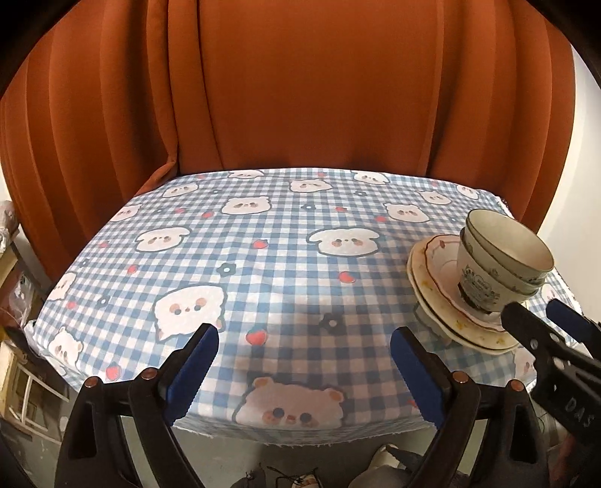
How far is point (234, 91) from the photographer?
440 millimetres

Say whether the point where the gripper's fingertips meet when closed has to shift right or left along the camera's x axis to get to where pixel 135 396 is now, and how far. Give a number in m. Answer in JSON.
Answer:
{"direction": "left", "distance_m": 0.056}

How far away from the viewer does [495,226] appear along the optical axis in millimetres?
220

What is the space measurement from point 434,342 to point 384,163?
20.68 inches

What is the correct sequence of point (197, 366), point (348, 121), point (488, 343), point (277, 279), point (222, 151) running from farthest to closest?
point (222, 151) → point (348, 121) → point (277, 279) → point (488, 343) → point (197, 366)

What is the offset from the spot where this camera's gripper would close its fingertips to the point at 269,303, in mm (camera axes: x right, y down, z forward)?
(-39, 15, 140)

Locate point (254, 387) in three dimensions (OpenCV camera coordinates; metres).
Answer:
(-0.046, 0.119, 0.194)

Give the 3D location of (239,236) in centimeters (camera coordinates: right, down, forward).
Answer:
(-10.3, -4.2, 36.7)

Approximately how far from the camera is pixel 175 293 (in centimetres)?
27.4

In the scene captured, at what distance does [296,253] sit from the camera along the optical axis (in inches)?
13.37

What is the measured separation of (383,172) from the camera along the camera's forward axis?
2.004 feet

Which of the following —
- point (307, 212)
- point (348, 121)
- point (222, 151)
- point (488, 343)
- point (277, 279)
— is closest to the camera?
point (488, 343)

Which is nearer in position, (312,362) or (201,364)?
(201,364)

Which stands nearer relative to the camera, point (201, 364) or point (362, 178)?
point (201, 364)

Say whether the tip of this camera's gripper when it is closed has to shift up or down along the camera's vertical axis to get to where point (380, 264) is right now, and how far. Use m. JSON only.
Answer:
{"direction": "up", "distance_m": 0.031}

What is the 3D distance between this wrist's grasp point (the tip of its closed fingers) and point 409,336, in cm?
6.1

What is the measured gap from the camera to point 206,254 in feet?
1.095

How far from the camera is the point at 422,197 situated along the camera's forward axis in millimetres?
521

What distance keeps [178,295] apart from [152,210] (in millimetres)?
303

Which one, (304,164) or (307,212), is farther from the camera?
(304,164)

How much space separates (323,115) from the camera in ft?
1.637

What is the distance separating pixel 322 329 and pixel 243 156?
0.529 metres

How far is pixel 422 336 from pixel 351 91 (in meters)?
0.551

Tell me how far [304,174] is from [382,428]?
57.0 centimetres

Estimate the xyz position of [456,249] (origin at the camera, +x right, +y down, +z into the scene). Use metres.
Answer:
(0.232, -0.019, 0.294)

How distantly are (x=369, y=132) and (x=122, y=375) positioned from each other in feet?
2.298

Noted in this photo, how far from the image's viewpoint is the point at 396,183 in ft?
1.878
